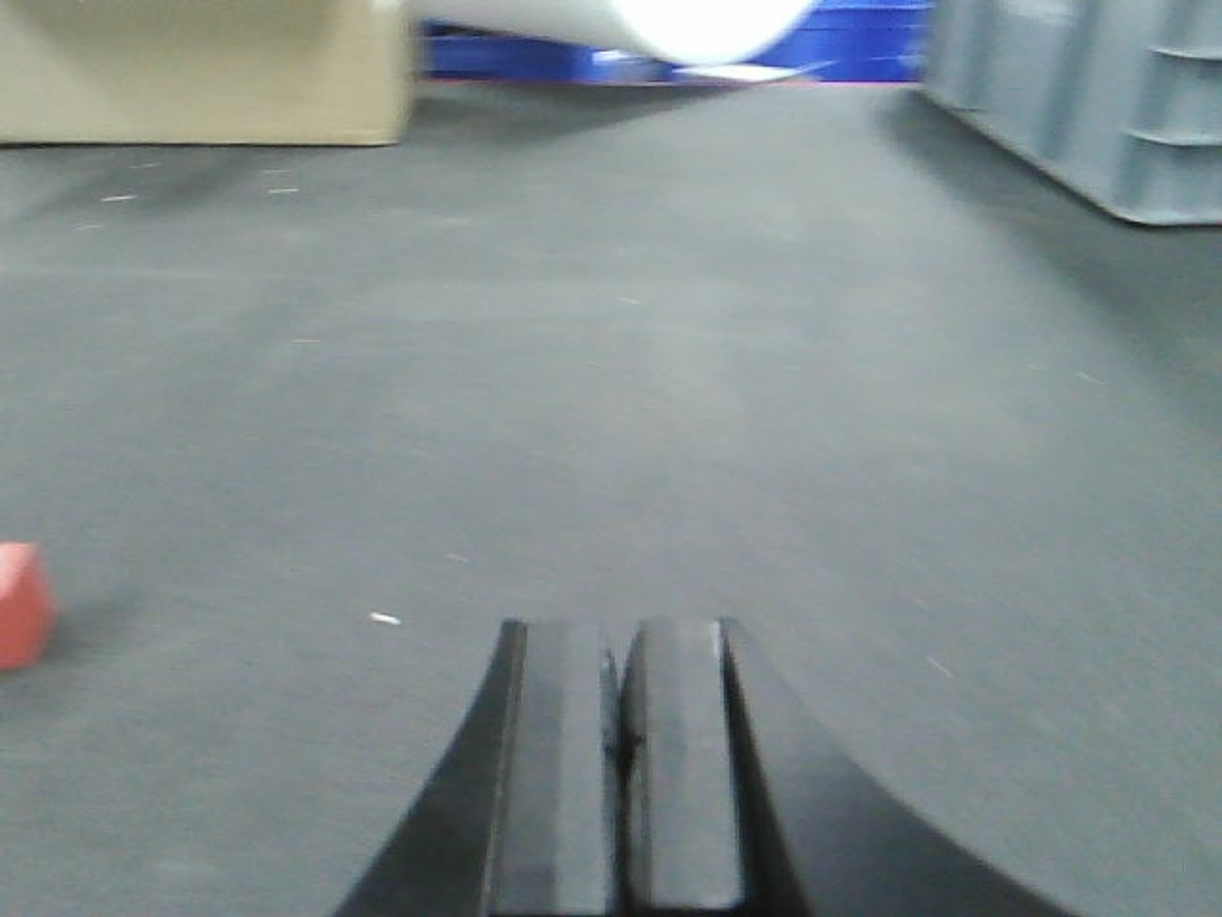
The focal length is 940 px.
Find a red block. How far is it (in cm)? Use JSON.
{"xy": [21, 604], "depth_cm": 36.0}
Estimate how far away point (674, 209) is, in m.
0.83
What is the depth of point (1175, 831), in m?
0.29
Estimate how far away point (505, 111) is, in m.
1.16
